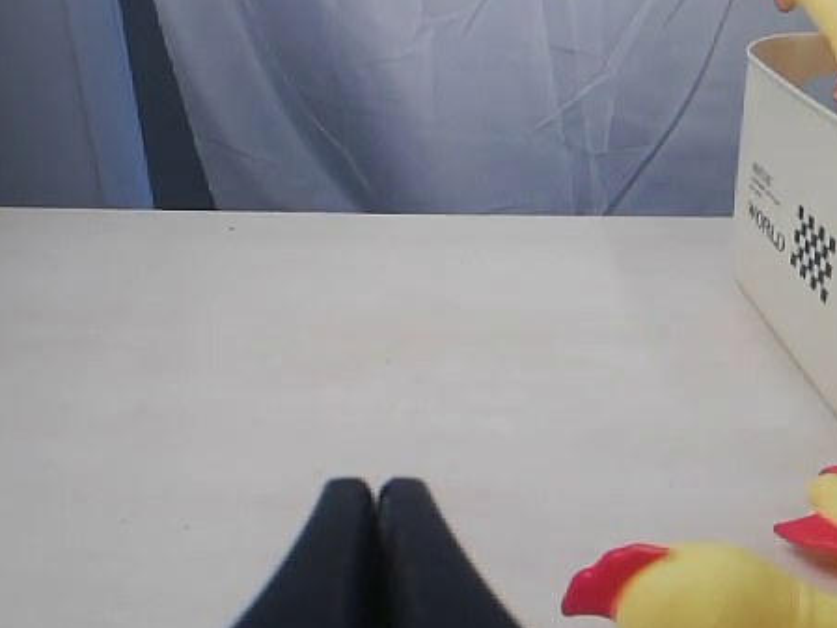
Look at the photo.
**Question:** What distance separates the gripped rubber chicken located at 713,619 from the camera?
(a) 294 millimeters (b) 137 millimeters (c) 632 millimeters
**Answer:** a

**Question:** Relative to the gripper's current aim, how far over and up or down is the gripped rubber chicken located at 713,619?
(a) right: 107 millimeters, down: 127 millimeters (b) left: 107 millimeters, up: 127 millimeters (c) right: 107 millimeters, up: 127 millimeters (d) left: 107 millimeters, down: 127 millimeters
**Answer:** a

